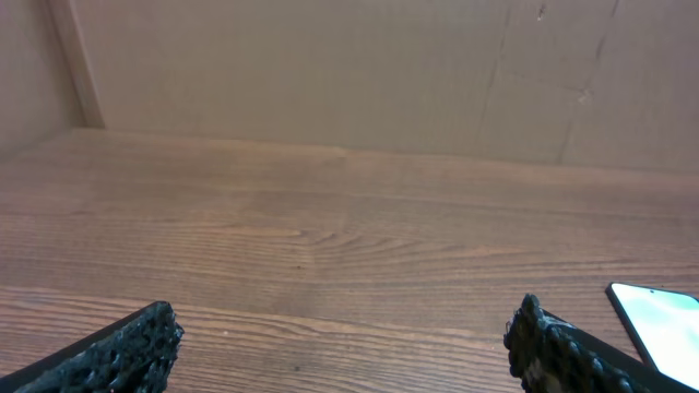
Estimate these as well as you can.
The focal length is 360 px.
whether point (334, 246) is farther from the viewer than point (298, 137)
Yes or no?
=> no
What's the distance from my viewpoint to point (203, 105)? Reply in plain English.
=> Point (203, 105) appears at a camera distance of 612 mm.
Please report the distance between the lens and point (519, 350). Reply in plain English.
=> The distance between the lens and point (519, 350) is 97 mm.
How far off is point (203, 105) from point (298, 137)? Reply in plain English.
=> Measured in 3D, the distance from point (298, 137) to point (203, 105) is 172 mm.
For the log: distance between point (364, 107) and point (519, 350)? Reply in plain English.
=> Going straight from point (364, 107) to point (519, 350) covers 529 mm.
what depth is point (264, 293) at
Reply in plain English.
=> Point (264, 293) lies at roughly 321 mm from the camera.
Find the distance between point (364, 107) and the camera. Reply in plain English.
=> Looking through the camera, point (364, 107) is about 589 mm away.
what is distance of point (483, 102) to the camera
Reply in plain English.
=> The camera sees point (483, 102) at a depth of 568 mm.
